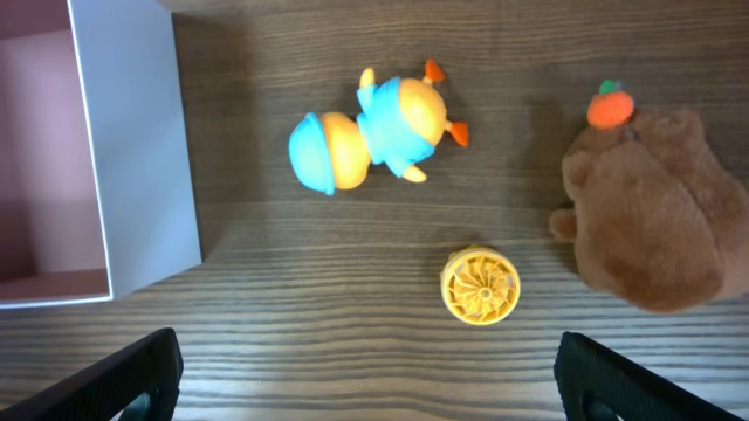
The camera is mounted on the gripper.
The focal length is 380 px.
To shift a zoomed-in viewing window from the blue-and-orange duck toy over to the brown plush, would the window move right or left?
right

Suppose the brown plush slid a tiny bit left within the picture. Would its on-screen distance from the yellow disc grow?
no

